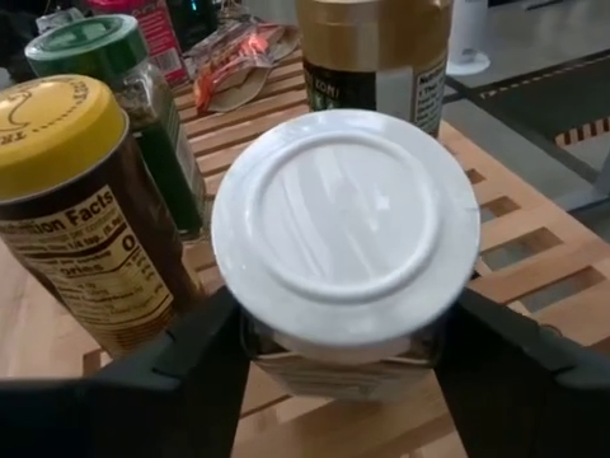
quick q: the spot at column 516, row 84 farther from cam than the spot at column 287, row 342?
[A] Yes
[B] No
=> A
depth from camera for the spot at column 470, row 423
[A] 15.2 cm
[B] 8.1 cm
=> B
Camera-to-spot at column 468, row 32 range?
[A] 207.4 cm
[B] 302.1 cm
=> A
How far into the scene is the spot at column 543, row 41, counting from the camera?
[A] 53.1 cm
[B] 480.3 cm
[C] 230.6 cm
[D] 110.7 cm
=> C
